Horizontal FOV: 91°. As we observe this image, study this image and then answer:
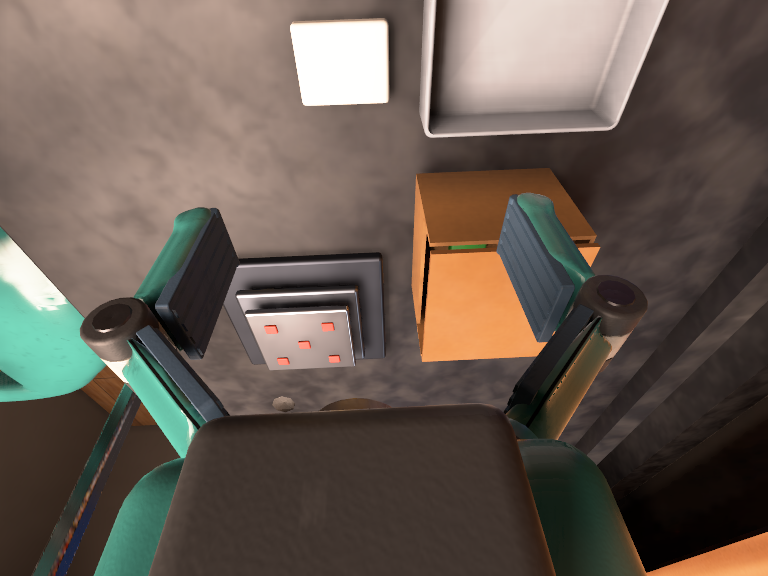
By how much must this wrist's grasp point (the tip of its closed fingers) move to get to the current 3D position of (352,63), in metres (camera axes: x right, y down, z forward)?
(-0.014, -0.123, 0.108)

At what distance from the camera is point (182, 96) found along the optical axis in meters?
0.262

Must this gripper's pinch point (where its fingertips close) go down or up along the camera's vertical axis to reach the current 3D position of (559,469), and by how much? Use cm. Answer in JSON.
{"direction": "down", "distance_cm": 4.6}

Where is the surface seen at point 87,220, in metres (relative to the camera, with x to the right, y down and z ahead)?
(-0.258, -0.059, 0.330)

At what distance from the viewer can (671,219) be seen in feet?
1.169

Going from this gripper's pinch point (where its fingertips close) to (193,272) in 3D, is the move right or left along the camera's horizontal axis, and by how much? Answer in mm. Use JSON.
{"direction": "left", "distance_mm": 47}

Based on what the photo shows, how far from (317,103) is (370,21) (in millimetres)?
59

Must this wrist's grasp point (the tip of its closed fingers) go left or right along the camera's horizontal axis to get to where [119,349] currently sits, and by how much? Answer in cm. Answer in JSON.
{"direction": "left", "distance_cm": 5.6}

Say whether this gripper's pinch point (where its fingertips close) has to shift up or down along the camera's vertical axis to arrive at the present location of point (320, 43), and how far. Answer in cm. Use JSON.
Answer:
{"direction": "up", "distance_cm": 13.0}

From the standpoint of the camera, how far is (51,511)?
1.958 metres

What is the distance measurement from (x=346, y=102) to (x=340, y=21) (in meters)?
0.046

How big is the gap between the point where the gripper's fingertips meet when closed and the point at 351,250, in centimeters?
23.4

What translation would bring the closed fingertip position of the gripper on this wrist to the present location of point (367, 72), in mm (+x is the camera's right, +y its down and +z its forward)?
(-5, -119, 112)

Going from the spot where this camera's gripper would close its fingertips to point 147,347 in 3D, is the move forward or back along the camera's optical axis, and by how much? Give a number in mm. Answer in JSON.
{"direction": "back", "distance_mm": 49}

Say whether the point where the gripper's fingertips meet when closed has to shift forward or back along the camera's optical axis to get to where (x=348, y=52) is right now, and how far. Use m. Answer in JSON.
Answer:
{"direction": "forward", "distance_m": 0.104}

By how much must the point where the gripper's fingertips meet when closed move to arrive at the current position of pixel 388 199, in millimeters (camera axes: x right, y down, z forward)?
(10, -55, 193)

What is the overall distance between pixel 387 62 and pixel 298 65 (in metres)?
0.057

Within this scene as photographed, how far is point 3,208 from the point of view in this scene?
318 mm

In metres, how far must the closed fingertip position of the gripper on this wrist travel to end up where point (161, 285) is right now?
0.066

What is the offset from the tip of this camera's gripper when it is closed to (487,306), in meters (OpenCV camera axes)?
(0.083, 0.035, 0.149)
